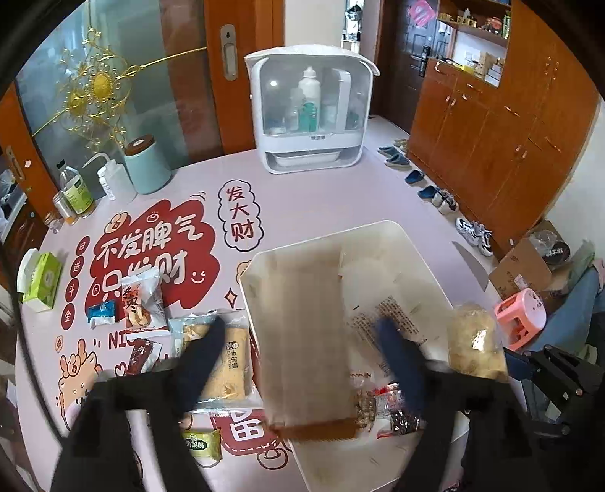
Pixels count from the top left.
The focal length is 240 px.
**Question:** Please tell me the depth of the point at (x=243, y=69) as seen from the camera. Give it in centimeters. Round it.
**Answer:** 46cm

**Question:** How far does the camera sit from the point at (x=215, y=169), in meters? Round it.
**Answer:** 0.57m

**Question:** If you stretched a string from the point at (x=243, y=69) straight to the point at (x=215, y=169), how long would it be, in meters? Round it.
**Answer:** 0.29m

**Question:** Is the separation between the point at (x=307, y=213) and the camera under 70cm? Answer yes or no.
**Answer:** yes

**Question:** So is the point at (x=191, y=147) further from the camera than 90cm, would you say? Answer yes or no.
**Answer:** no

